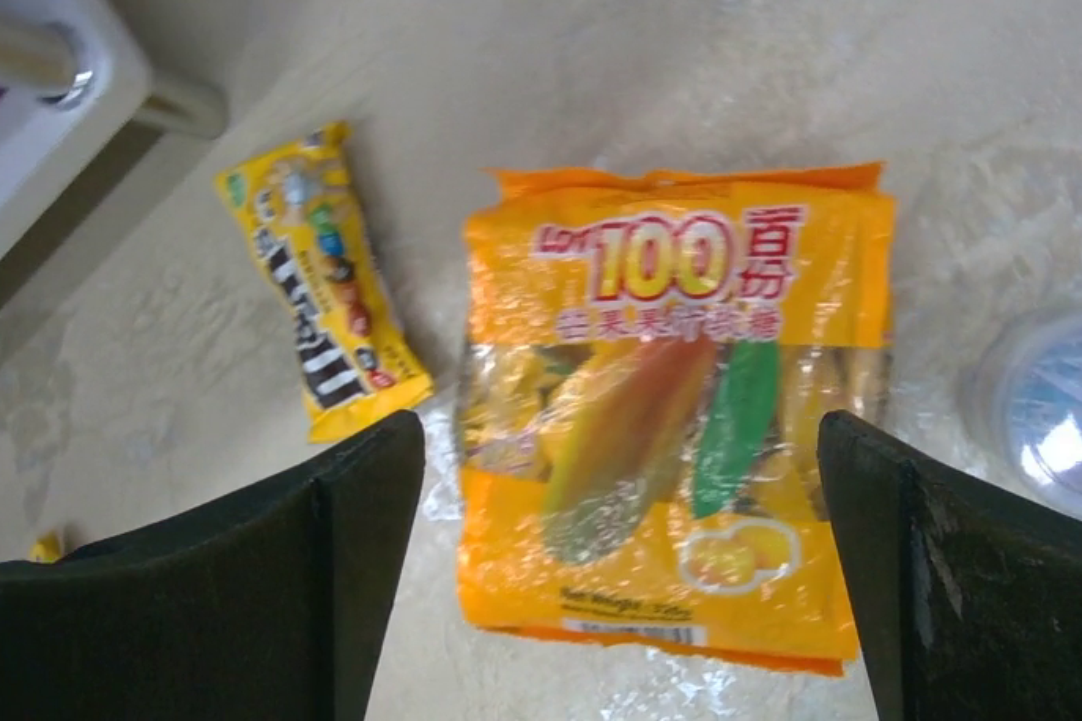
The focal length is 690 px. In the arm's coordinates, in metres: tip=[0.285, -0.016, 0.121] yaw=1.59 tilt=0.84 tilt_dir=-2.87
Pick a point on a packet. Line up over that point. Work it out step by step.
Packet: pixel (678, 323)
Going straight down, the gripper lands at: (677, 387)
Gap right in the picture: about 0.000 m
Gap up in the picture: about 0.019 m
Picture right, in the arm's axes = (cos(yaw), sin(yaw)) = (cos(1.59), sin(1.59)) = (-0.019, 1.000)
Picture up, in the arm's axes = (-sin(yaw), cos(yaw)) = (-1.000, -0.019)
Move = gap right * picture right + gap up * picture up = 0.000 * (-0.019, 1.000) + 0.019 * (-1.000, -0.019) = (-0.019, 0.000) m
Goal = tip + move = (0.285, -0.016) + (-0.019, 0.000) = (0.266, -0.016) m
Distance to move = sqrt((-0.019)^2 + 0.000^2) = 0.019 m
Lined up before moving (within 0.02 m)? 0.019 < 0.02, so yes
